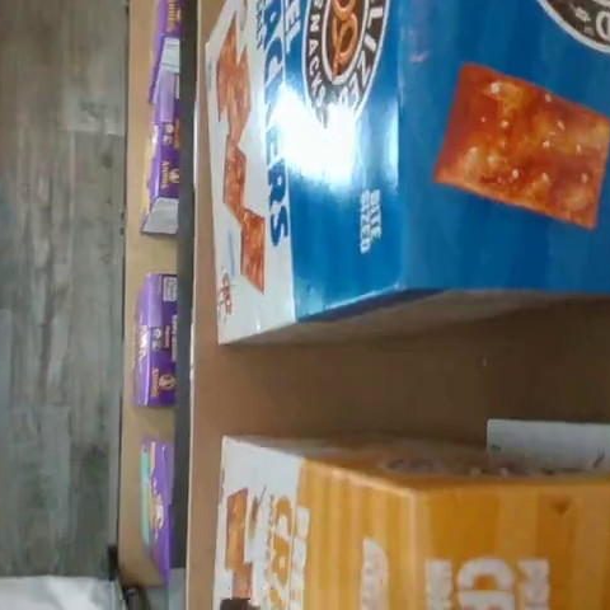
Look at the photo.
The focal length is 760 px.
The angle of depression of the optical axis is 72°.
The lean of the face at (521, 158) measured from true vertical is 83°.
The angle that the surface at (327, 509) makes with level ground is 89°.
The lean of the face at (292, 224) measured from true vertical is 1°.
